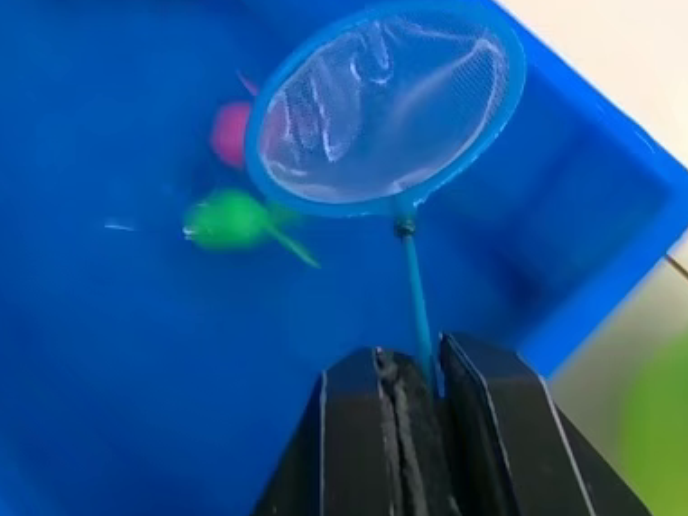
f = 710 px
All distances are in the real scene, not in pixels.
Find the distance between the spot at pixel (446, 46) and the spot at pixel (392, 94).
Answer:
Around 1.9 cm
If you measured straight from the spot at pixel (567, 511) to the spot at pixel (295, 462) with a ruler, what would you get?
Answer:
Around 2.5 cm
Is the spot at pixel (446, 46) more remote from the camera than the spot at pixel (295, 462)?
Answer:
Yes
